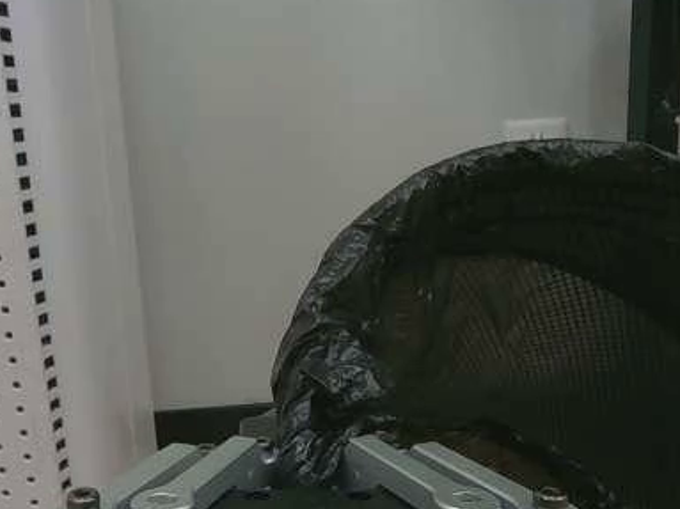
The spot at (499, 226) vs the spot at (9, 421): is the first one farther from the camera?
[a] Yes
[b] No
[b]
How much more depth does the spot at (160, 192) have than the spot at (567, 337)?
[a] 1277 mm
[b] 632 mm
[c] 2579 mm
[b]
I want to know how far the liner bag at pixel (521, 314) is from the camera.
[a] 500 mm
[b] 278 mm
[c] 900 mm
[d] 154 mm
[b]
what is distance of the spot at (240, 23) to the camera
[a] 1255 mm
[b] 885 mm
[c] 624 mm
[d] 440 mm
[b]
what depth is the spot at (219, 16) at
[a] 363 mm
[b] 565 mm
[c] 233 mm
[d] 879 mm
[d]
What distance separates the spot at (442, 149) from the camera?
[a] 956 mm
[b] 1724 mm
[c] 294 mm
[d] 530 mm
[a]
